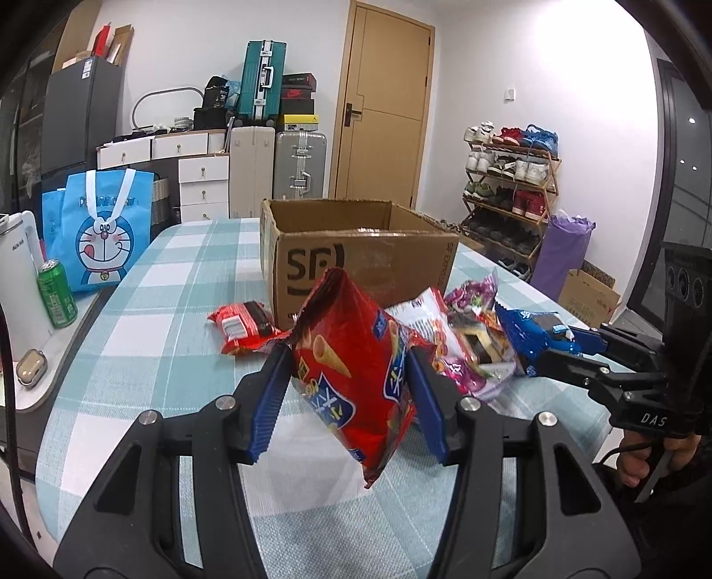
Which would the camera see as farther away: point column 395, row 188 or point column 286, row 161? -> point column 395, row 188
Which would the camera see as farther away: point column 198, row 307 or point column 396, row 161? -> point column 396, row 161
Which would the camera see as farther away: point column 269, row 307 or point column 289, row 297? -> point column 269, row 307
